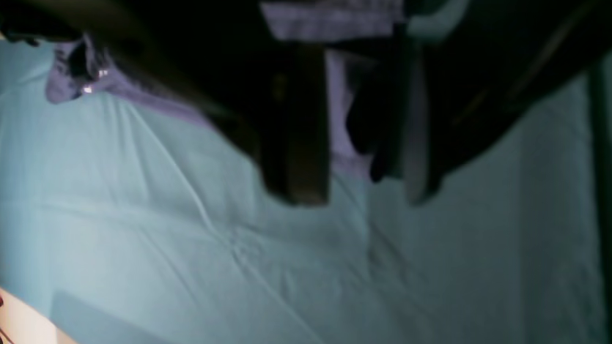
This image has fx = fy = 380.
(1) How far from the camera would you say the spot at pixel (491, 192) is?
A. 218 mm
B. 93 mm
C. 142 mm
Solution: A
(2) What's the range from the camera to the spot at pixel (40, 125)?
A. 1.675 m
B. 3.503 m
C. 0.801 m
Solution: C
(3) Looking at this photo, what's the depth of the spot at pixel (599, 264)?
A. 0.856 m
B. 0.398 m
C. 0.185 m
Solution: C
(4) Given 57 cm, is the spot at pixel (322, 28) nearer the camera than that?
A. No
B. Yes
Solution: B
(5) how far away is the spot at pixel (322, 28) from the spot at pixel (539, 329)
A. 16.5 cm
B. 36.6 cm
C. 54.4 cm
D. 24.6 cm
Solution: D
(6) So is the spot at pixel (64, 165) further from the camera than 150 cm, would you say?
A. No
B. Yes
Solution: A
